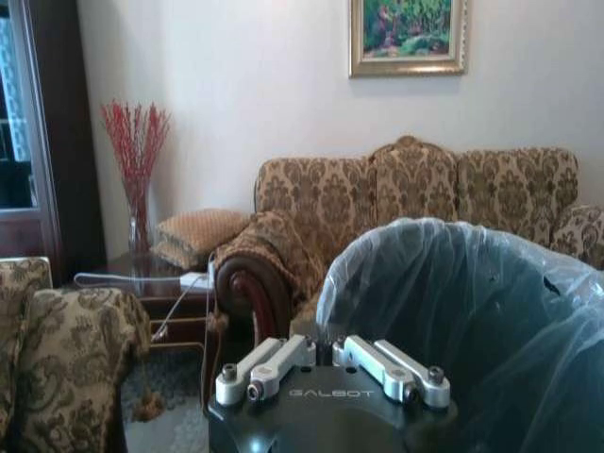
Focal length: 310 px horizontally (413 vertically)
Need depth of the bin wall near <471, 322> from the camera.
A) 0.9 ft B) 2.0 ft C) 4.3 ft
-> A
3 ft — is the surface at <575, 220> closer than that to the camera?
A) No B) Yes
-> A
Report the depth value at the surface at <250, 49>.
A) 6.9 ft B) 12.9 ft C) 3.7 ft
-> A
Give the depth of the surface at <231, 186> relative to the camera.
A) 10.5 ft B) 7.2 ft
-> B
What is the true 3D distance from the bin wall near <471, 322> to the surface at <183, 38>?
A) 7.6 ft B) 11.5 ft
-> A
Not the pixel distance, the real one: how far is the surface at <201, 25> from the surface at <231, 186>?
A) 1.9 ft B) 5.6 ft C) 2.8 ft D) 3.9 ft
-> C
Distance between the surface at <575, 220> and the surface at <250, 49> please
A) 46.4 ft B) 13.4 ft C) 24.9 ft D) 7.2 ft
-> D
